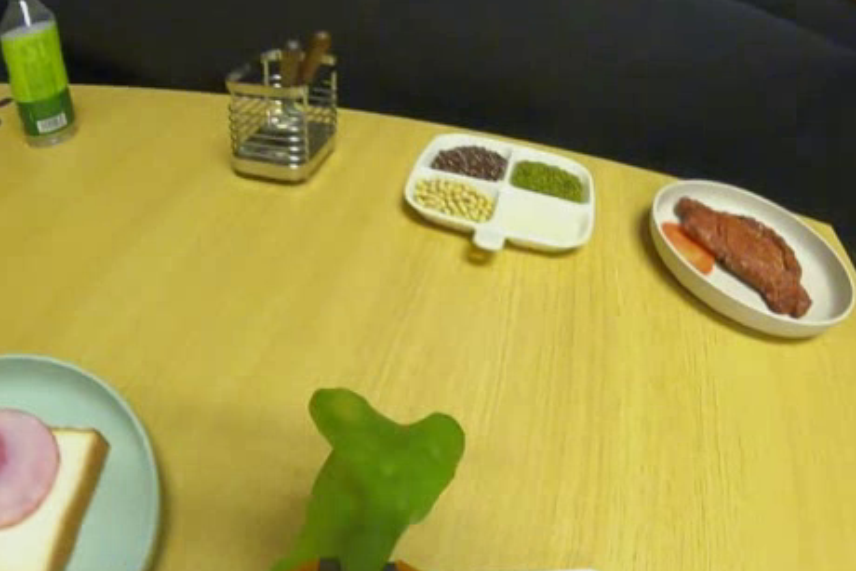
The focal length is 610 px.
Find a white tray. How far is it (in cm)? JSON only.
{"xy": [536, 220], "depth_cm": 48.1}
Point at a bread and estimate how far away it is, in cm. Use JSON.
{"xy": [15, 558], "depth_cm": 23.3}
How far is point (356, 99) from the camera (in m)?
0.696
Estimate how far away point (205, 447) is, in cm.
32.0
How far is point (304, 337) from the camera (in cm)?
38.8
